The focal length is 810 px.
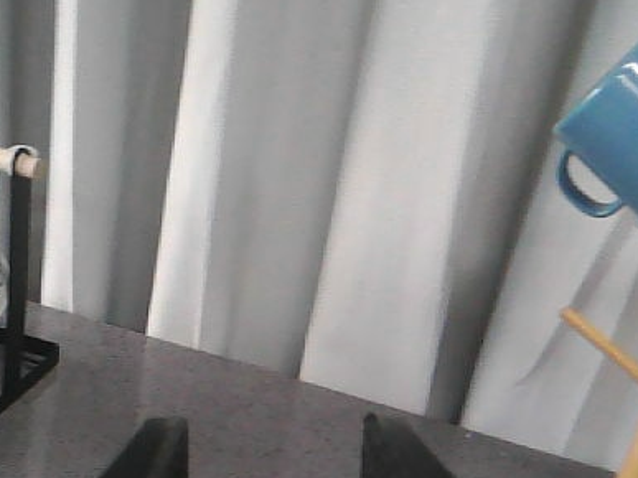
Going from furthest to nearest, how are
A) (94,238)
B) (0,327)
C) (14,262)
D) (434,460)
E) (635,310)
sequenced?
(94,238) > (0,327) > (635,310) > (14,262) > (434,460)

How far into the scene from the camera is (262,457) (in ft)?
1.797

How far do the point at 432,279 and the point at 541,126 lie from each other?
0.429 feet

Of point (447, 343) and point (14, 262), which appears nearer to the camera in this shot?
point (14, 262)

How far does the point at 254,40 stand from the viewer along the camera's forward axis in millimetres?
580

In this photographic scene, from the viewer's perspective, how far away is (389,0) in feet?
1.857

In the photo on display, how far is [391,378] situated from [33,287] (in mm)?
324

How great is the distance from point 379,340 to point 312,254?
8.7 cm

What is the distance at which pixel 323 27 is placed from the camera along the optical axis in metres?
0.596

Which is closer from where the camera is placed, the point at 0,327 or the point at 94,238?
the point at 0,327

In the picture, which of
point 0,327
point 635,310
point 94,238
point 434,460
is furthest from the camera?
point 94,238

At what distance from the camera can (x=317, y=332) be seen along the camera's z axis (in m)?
0.651

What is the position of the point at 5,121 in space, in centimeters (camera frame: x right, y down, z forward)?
(-25.8, -9.7, 66.5)

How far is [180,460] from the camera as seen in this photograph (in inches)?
3.83

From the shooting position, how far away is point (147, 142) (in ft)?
2.154

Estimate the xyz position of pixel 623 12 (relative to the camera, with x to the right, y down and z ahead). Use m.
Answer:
(0.188, -0.140, 0.527)

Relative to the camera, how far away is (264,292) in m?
0.671

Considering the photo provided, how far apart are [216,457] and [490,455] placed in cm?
20.6

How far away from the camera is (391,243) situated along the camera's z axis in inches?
23.99

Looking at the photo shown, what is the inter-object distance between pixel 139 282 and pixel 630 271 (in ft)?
1.281

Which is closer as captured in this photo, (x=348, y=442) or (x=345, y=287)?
(x=348, y=442)

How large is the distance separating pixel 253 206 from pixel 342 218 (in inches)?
2.87

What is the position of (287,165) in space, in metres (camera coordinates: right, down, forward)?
(-0.025, -0.057, 0.634)
